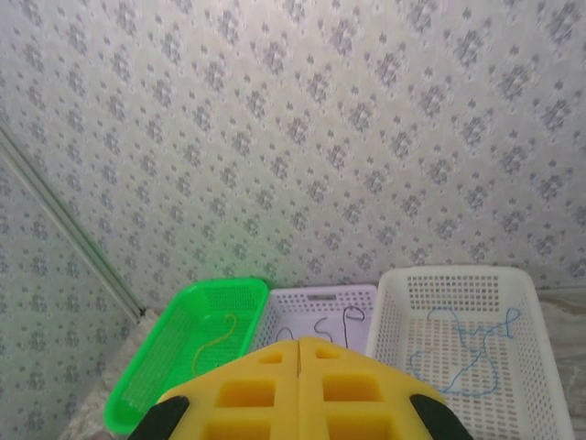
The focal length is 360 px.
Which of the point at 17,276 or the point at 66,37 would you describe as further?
the point at 17,276

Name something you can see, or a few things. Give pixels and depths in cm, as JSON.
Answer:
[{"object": "lavender basket", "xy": [317, 302], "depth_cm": 81.2}, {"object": "green basket", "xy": [174, 354], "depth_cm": 84.5}, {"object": "white basket", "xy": [458, 283], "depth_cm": 69.1}]

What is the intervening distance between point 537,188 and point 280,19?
0.52 meters

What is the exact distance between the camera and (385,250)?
0.77 metres

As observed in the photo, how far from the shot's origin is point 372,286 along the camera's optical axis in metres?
0.75

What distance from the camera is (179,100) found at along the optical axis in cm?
67.0

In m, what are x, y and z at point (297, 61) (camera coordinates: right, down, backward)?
(0.005, -0.260, -0.584)

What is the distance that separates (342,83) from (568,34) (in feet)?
1.03

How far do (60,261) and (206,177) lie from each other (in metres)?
0.47

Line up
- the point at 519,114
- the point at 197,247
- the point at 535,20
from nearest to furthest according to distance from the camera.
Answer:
the point at 535,20 < the point at 519,114 < the point at 197,247

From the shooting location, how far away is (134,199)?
844 mm

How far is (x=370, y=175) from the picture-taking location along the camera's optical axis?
2.205ft

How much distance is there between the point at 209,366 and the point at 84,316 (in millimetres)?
395

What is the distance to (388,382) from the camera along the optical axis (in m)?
0.07

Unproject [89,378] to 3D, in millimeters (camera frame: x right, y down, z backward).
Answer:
(-539, 415, -931)

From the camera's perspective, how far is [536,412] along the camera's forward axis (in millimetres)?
506

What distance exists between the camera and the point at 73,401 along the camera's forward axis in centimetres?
88.5

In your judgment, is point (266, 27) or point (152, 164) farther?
point (152, 164)
